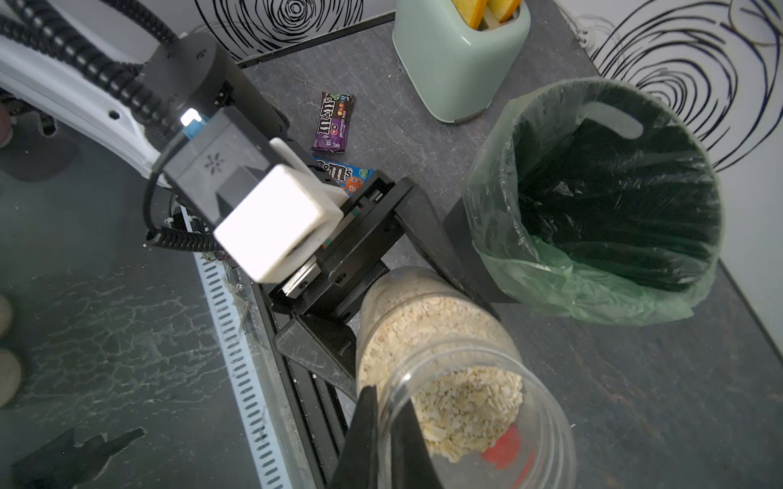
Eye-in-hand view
<question>Pulling a blind down over this picture from the top, which disappears first: the purple candy packet seen at [335, 102] or the jar seen at [452, 337]?</question>
<answer>the purple candy packet</answer>
<question>Under the convention that brightness falls off with distance from the lens in a depth image, which object shows up more brightly, the jar seen at [452, 337] or the purple candy packet seen at [335, 102]?</question>
<answer>the jar</answer>
<question>Applying a synthetic depth-of-field filter focused right near the lens, which would lose less detail, the jar seen at [452, 337] or the purple candy packet seen at [335, 102]?</question>
<answer>the jar</answer>
